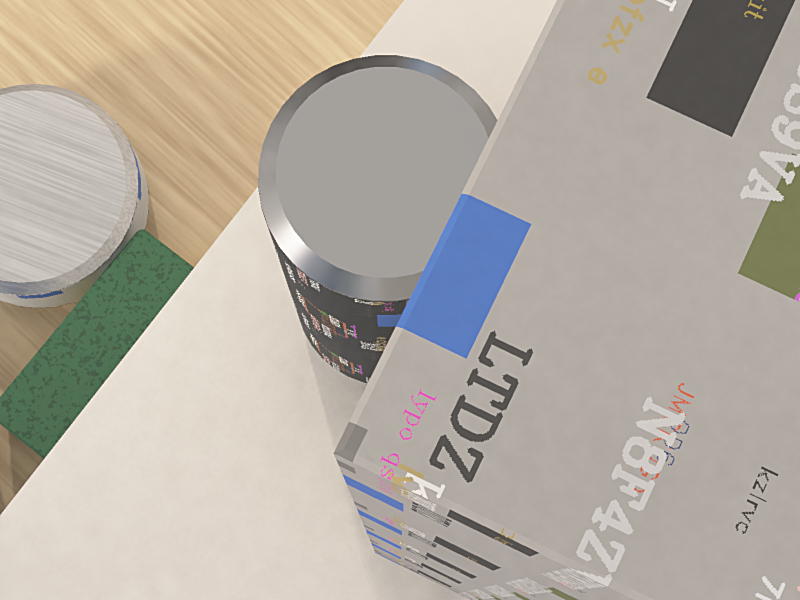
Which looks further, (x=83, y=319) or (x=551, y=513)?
(x=83, y=319)

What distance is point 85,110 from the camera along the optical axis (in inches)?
24.28

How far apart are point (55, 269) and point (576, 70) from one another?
46.7 cm

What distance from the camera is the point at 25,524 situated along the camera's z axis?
44.3cm

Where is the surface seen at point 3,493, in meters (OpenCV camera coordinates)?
(-0.157, 0.076, 0.623)

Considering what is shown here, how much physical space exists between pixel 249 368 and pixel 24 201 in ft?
0.65

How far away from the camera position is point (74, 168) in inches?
24.10

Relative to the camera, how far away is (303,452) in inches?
17.60

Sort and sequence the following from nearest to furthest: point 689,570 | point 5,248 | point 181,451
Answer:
point 689,570 → point 181,451 → point 5,248

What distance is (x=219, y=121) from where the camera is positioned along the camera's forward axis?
0.65m

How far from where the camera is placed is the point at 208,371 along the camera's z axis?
1.481 ft

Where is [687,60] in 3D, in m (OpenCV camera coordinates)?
(0.030, -0.025, 0.162)

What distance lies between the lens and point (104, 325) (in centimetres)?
60.6

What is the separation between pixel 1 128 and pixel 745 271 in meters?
0.50

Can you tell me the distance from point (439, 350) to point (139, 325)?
0.46 metres

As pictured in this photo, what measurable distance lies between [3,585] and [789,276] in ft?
1.08

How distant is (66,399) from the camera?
1.971 ft

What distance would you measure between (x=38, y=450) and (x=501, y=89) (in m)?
0.24

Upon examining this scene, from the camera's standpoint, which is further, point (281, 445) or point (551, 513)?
point (281, 445)

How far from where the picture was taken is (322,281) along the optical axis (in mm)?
323

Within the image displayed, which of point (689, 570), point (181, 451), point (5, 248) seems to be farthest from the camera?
point (5, 248)

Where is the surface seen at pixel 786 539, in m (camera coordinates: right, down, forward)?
(0.038, 0.023, 0.153)

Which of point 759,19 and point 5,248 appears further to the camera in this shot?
point 5,248
